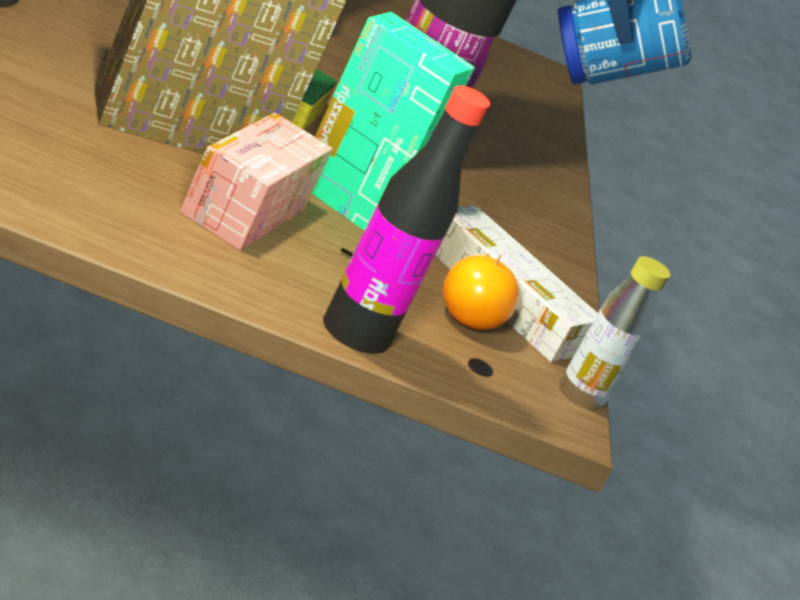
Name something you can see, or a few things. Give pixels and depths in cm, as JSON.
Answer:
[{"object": "jar", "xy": [615, 59], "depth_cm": 197.0}, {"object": "coin", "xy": [480, 367], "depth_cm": 165.4}]

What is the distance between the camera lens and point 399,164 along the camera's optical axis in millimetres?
1741

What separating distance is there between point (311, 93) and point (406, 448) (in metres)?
0.962

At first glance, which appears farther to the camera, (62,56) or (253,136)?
(62,56)

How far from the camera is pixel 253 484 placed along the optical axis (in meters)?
2.527

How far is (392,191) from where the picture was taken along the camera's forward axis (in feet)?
5.058

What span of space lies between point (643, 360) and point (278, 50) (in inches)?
65.38

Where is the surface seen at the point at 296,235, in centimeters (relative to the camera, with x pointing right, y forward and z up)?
(-9.1, 171.6, 5.6)

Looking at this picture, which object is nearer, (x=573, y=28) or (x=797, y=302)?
(x=573, y=28)

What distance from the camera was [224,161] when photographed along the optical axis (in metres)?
1.631

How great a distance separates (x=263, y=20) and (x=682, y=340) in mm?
1823

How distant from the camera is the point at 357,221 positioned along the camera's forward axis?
5.830 ft

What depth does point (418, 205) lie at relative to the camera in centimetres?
153.1

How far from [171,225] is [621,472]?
1.436 metres

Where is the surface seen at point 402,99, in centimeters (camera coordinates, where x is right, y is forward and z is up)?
(0.2, 172.3, 17.6)

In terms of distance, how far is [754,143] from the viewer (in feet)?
14.332

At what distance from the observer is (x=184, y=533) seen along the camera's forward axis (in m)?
2.386

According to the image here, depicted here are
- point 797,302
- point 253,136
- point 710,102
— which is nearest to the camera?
point 253,136
